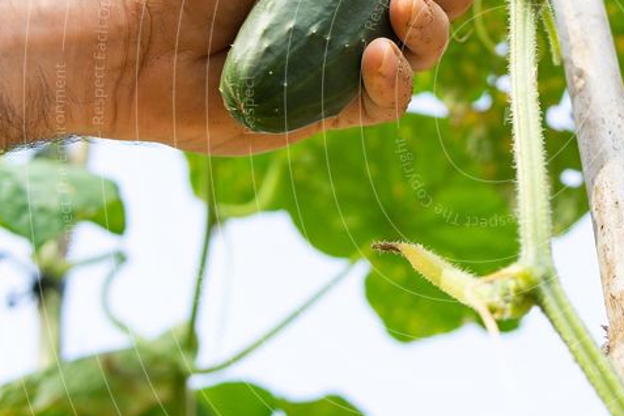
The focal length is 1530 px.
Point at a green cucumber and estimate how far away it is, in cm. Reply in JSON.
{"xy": [334, 8], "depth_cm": 46.7}
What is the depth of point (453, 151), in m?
0.595
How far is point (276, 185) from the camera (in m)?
0.623
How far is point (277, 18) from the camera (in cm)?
46.0
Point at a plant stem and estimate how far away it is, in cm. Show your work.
Pixel: (202, 268)
Endpoints: (189, 357), (209, 158)
Span in the image = √((209 - 189)² + (357 - 158)²) = 200 px
True span ≈ 7.6 cm
Distance = focal length × true span / span in the image = 1530 × 7.6 / 200 = 58.1 cm
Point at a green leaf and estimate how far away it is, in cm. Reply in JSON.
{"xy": [470, 135], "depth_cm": 59.3}
